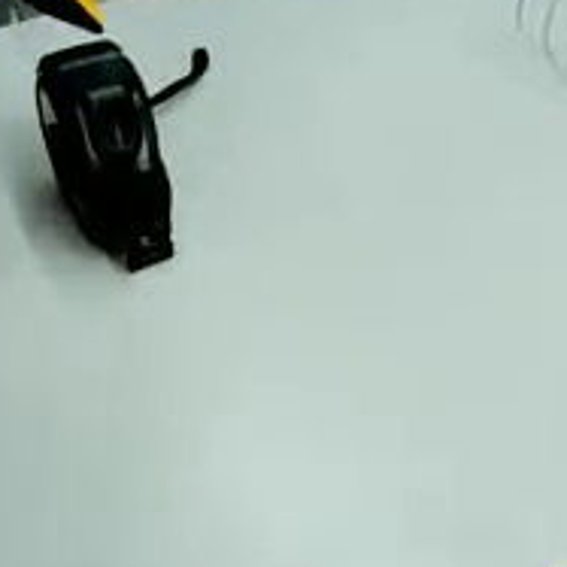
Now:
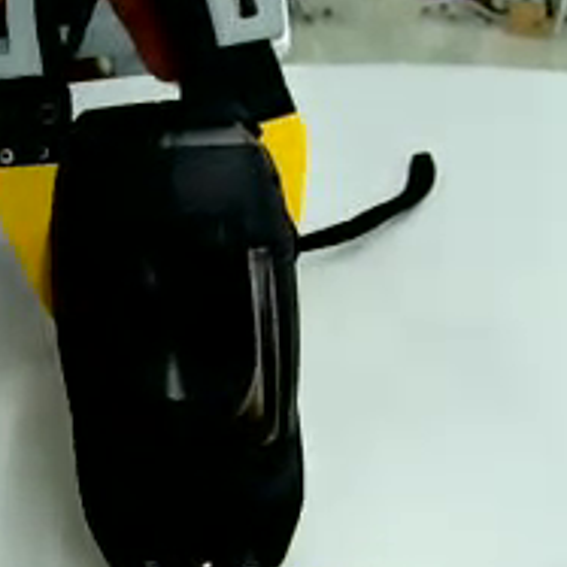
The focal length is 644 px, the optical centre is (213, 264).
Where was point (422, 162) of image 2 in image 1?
[200, 54]
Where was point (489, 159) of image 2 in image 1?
[253, 46]
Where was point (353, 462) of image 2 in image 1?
[193, 197]
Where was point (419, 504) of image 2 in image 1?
[229, 207]
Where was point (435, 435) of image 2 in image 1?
[230, 180]
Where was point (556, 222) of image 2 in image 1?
[290, 74]
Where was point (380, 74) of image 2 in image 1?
out of view
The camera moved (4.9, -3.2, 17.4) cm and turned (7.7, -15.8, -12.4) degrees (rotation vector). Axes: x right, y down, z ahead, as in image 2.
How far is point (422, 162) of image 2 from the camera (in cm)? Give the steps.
In image 1: (200, 54)
Lens distortion: too large to triangulate
Estimated depth ≈ 28.9 cm
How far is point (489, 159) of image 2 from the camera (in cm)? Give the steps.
In image 1: (253, 46)
Lens distortion: too large to triangulate
Estimated depth ≈ 31.1 cm
